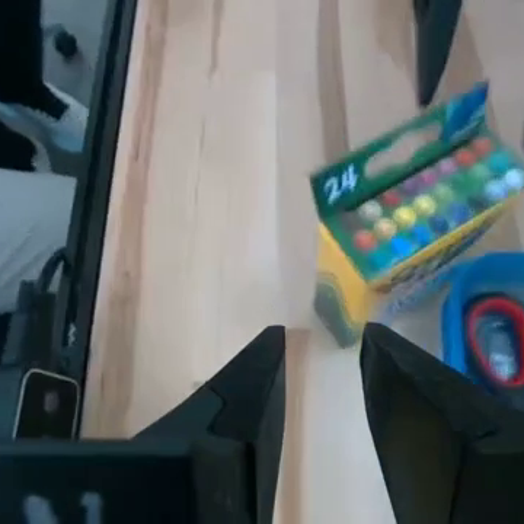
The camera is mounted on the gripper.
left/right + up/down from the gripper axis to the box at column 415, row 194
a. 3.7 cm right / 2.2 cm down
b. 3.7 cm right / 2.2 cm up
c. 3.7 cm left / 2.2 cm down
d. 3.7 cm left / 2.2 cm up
b.
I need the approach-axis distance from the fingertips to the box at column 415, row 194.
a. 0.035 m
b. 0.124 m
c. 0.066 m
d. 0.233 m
c.
